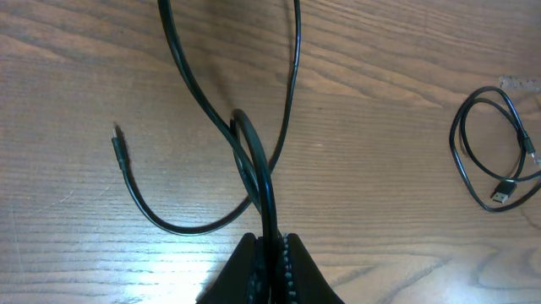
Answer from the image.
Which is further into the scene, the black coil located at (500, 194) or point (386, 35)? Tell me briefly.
It's the black coil located at (500, 194).
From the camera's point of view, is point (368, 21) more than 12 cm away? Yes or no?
yes
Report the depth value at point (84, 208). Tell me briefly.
Around 20.8 cm.
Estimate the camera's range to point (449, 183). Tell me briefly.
Estimated at 32.9 cm.
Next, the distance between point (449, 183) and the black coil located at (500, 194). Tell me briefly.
Estimated: 8.9 cm.
